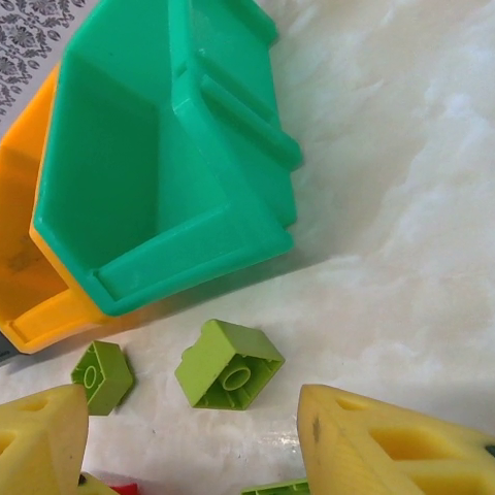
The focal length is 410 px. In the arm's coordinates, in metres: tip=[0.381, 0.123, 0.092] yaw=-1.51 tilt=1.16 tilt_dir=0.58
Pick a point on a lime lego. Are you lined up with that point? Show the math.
Lime lego: pixel (230, 365)
Where the gripper would land if lowered vertically: (365, 420)
Gap right in the picture ≈ -0.042 m
Gap up in the picture ≈ 0.023 m
Picture right, in the arm's axes = (cos(yaw), sin(yaw)) = (cos(-1.51), sin(-1.51)) = (0.061, -0.998)
Picture up, in the arm's axes = (-sin(yaw), cos(yaw)) = (0.998, 0.061)
Move = gap right × picture right + gap up × picture up = -0.042 × (0.061, -0.998) + 0.023 × (0.998, 0.061) = (0.020, 0.043) m
Target = tip + move = (0.381, 0.123) + (0.020, 0.043) = (0.401, 0.166) m
Length of the move = √(0.020² + 0.043²) = 0.047 m
Lined up (within 0.02 m)? 0.047 ≥ 0.02, so no
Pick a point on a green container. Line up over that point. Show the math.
Green container: pixel (160, 156)
Where the gripper would land if lowered vertically: (365, 420)
Gap right in the picture ≈ -0.109 m
Gap up in the picture ≈ 0.180 m
Picture right, in the arm's axes = (cos(yaw), sin(yaw)) = (cos(-1.51), sin(-1.51)) = (0.061, -0.998)
Picture up, in the arm's axes = (-sin(yaw), cos(yaw)) = (0.998, 0.061)
Move = gap right × picture right + gap up × picture up = -0.109 × (0.061, -0.998) + 0.180 × (0.998, 0.061) = (0.173, 0.120) m
Target = tip + move = (0.381, 0.123) + (0.173, 0.120) = (0.554, 0.243) m
Length of the move = √(0.173² + 0.120²) = 0.211 m
Already lined up (within 0.02 m)? 0.211 ≥ 0.02, so no
